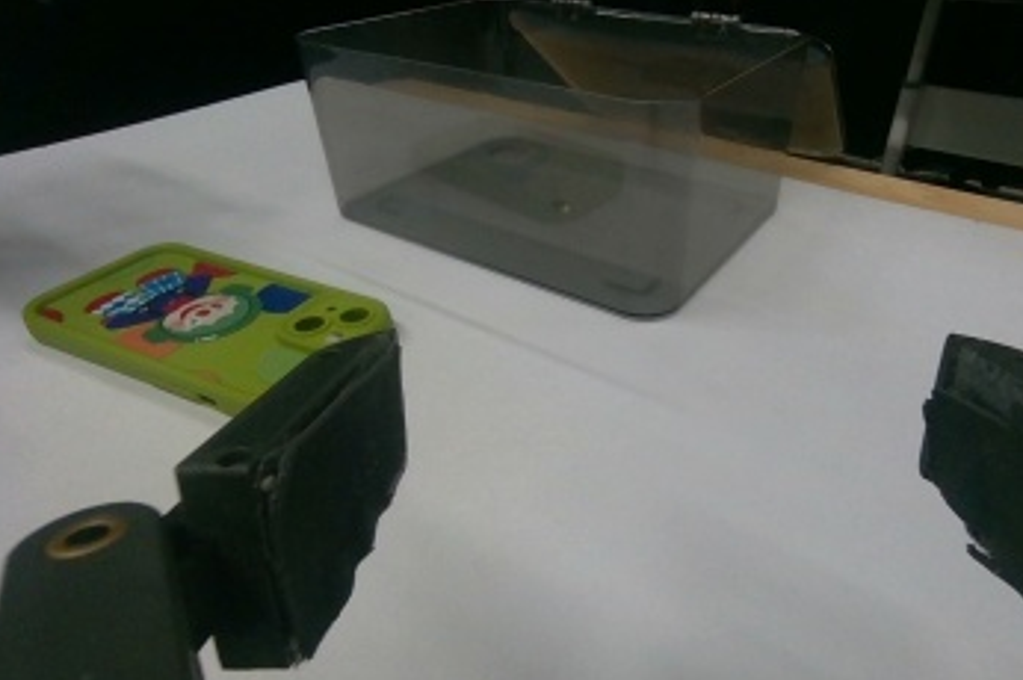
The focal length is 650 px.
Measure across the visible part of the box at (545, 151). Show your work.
Real span ≈ 24.7 cm
Edge pixels: (320, 127), (775, 176)
Span in pixels = √((775 − 320)² + (176 − 127)²) = 458 px
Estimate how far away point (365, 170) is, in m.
0.345
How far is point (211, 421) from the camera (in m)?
0.237
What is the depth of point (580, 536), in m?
0.199
